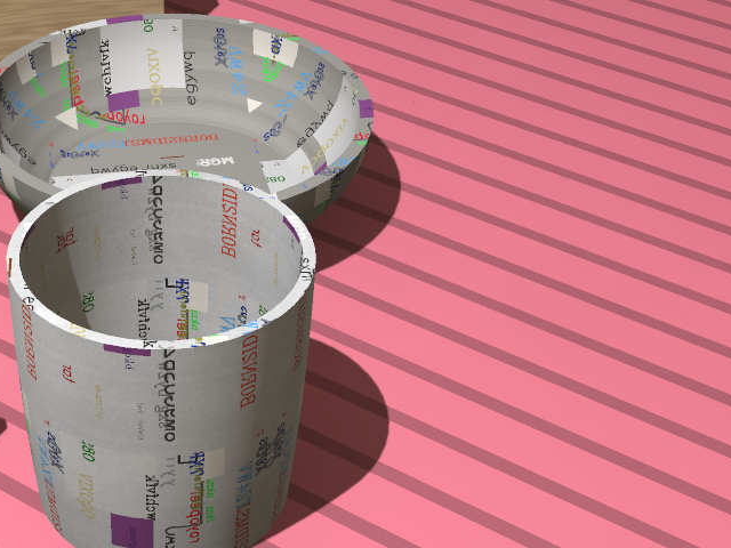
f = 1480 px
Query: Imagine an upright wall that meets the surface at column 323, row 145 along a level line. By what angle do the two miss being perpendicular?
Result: 53 deg
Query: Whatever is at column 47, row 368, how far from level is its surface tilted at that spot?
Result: 89 deg
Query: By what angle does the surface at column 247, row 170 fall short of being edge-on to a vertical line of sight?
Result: 90 deg
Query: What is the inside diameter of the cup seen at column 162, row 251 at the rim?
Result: 0.056 meters
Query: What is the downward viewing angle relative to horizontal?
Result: 36 deg
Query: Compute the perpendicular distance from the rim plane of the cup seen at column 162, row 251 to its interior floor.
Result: 0.056 meters
